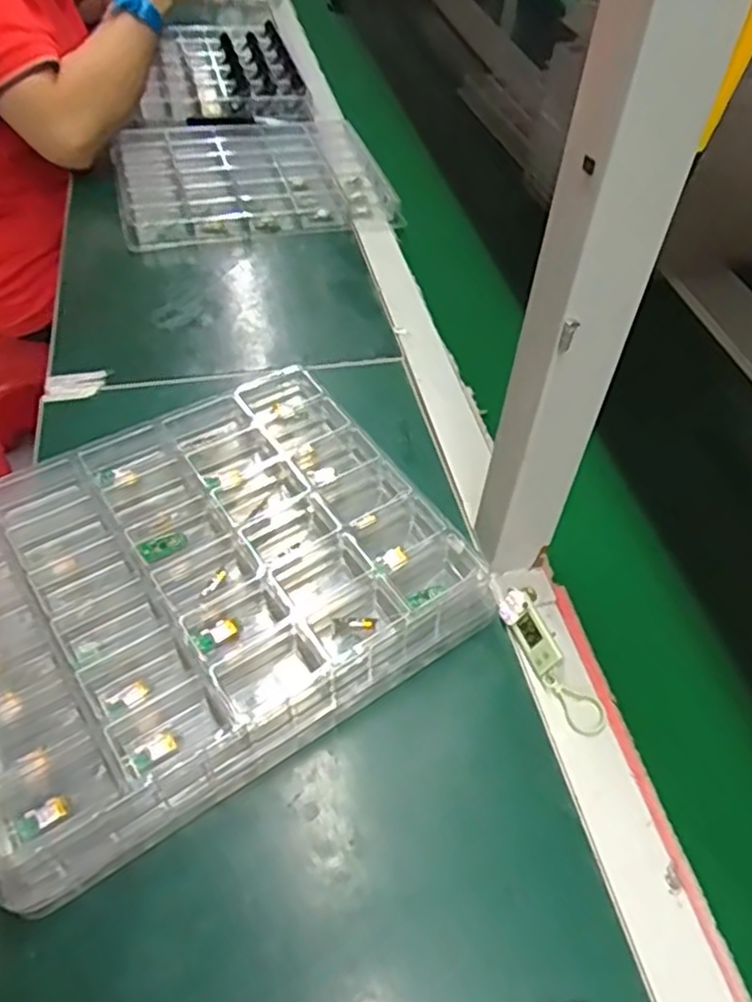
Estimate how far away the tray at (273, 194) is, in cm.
85.3
